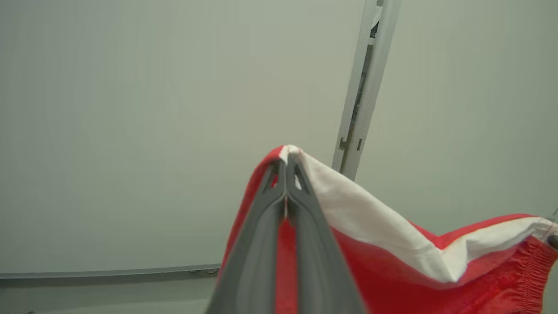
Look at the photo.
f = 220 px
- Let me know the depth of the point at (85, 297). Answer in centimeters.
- Around 54.1 centimeters.
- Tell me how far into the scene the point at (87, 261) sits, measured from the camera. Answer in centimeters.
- Estimated at 56.7 centimeters.
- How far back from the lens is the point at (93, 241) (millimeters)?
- The camera is 551 millimeters from the point at (93, 241).
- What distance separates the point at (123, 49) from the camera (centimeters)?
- Maybe 41.9 centimeters.
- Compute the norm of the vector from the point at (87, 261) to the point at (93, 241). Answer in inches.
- Estimated: 2.8 inches.
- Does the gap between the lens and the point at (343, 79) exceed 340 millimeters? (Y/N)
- Y
